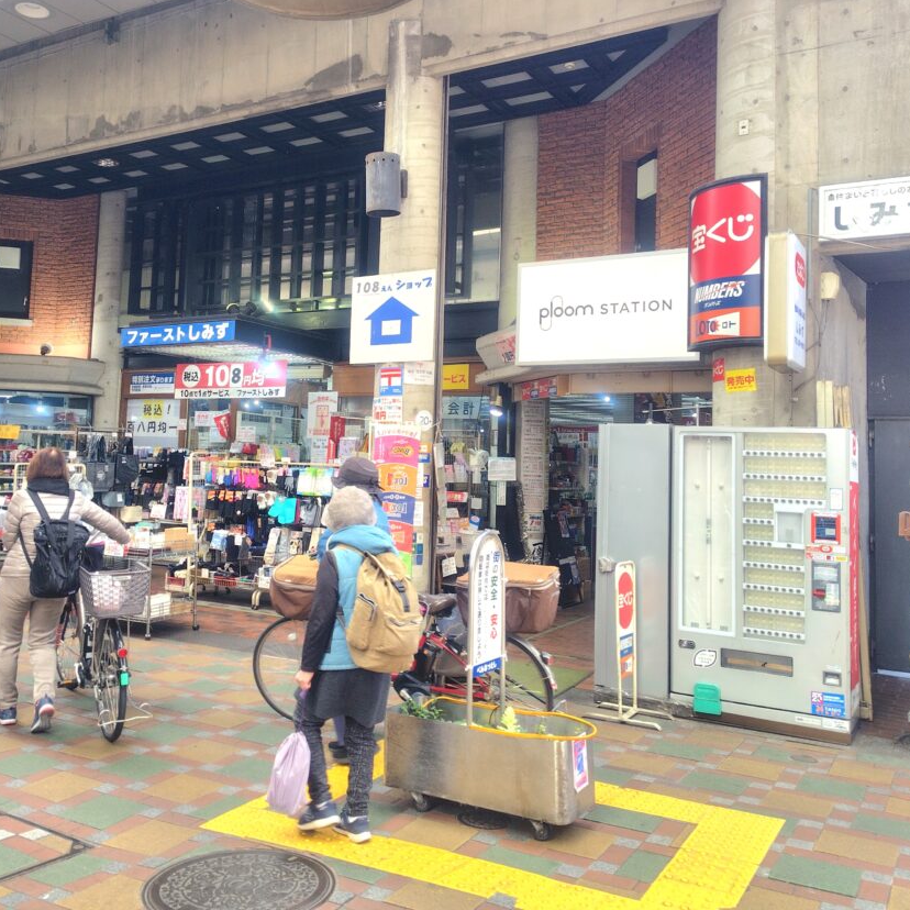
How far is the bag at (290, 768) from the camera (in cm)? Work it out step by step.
Endpoints: (299, 731), (283, 814)
Actual size ~ 35.5 cm
Size in pixels = sqrt((299 - 283)**2 + (814 - 731)**2) = 85 px
Focal length ~ 930 px
Depth = focal length * actual size / size in pixels = 930 * 35.5 / 85 = 388.4 cm
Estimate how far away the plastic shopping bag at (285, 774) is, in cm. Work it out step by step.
Endpoints: (298, 731), (284, 815)
Actual size ~ 35.6 cm
Size in pixels = sqrt((298 - 284)**2 + (815 - 731)**2) = 85 px
Depth = focal length * actual size / size in pixels = 930 * 35.6 / 85 = 389.5 cm
